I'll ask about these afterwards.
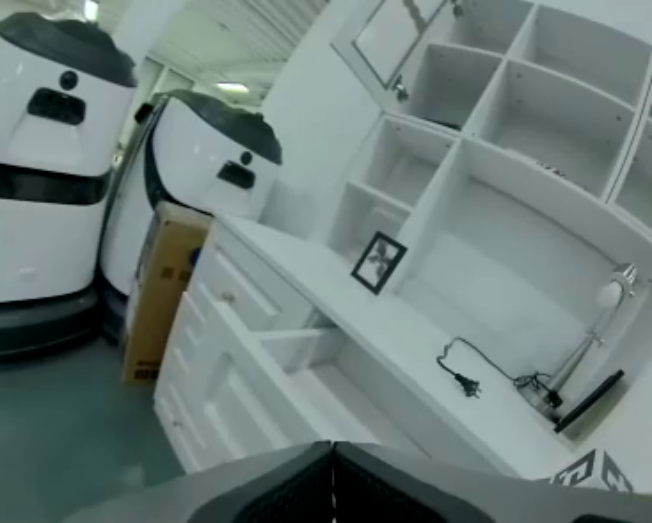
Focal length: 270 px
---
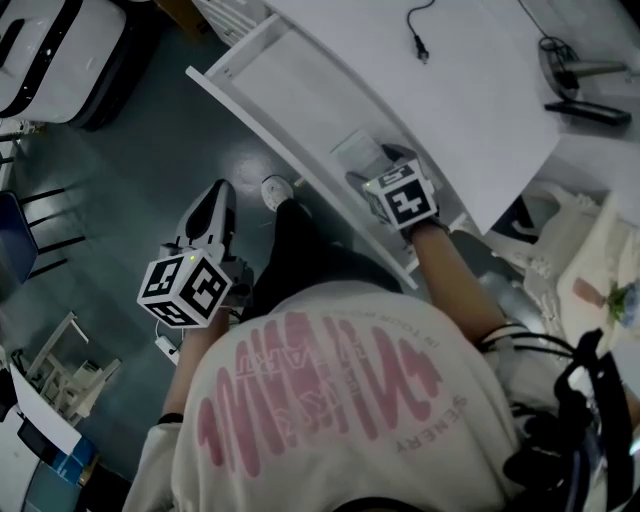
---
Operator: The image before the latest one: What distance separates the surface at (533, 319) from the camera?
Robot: about 26.8 in
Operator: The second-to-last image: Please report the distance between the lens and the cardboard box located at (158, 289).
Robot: about 28.9 in
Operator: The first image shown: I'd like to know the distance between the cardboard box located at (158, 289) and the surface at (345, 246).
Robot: about 25.9 in
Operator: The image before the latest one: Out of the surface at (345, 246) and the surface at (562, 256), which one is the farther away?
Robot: the surface at (345, 246)
